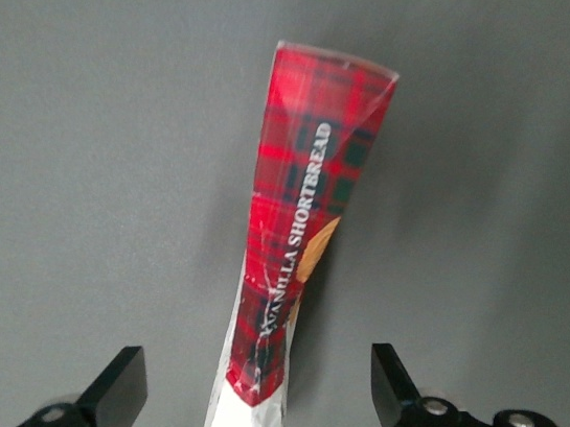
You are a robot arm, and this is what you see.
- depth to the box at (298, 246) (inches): 4.8
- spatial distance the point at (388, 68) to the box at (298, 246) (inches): 5.8
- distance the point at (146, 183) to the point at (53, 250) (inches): 2.7
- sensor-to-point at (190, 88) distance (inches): 8.7
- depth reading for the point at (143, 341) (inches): 9.7
